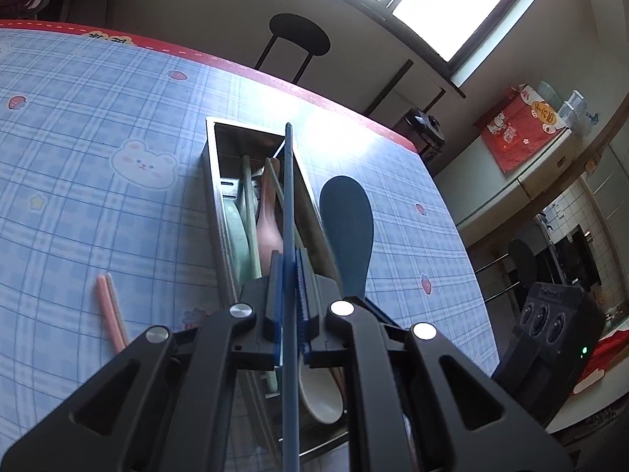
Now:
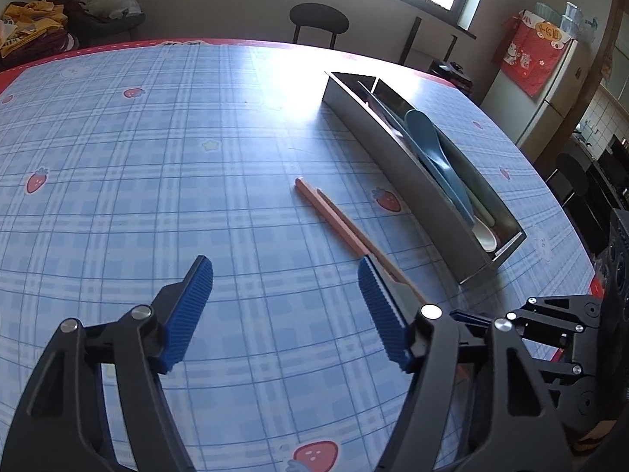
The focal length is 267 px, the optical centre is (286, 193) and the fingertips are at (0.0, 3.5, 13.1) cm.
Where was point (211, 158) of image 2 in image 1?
[30, 220]
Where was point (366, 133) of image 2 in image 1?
[213, 228]
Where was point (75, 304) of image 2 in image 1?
out of view
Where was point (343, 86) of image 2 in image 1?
[212, 149]
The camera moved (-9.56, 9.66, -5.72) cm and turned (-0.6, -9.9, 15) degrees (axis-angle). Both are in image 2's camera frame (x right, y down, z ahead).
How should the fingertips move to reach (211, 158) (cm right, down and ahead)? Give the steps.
In image 1: (30, 220)
Lens distortion: too large to triangulate
Depth ≈ 22.0 cm
Right of the camera ≈ -6.4 cm
Down from the camera ≈ -3.0 cm
Offset = (right, down, depth) − fingertips = (-6.4, -3.0, 22.0) − (0.0, 3.5, 13.1) = (-6.4, -6.5, 8.9) cm
Between the fingers? no
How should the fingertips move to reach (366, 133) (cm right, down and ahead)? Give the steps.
In image 1: (213, 228)
Lens distortion: small
Corrected for the turn = (213, 228) rotated by (0.6, 9.9, -15) degrees = (271, 236)
Parallax in y = 236 − 133 = 103 px
Pixels from centre = 236 − 193 = 43 px
Depth = (focal length × move down − pixels from centre × move ahead) ÷ parallax = (267 × 9.66 − 43 × (-5.72)) ÷ 103 = (2579.22 − (-245.96)) ÷ 103 = 2825.18 ÷ 103 = 27.4 cm
Right of the camera ≈ 8.6 cm
Down from the camera ≈ -6.6 cm
Offset = (right, down, depth) − fingertips = (8.6, -6.6, 27.4) − (0.0, 3.5, 13.1) = (8.6, -10.1, 14.3) cm
Between the fingers? no
